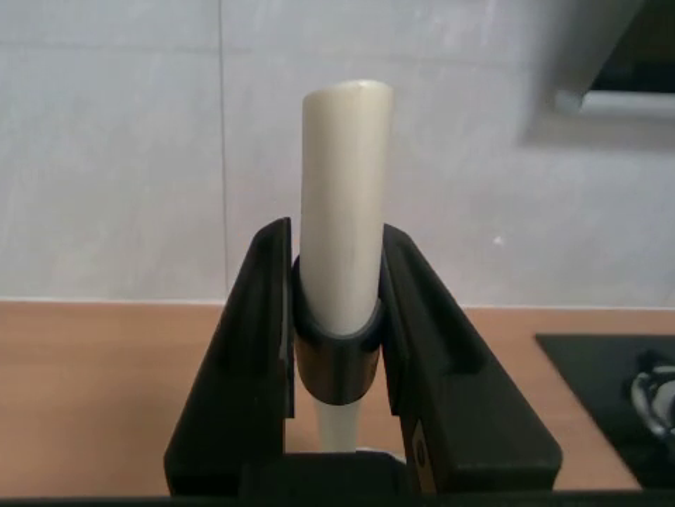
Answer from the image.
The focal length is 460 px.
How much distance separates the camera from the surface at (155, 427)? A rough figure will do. about 53 centimetres
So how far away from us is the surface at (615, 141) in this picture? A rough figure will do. about 72 centimetres
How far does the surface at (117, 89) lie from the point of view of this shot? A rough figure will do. about 59 centimetres
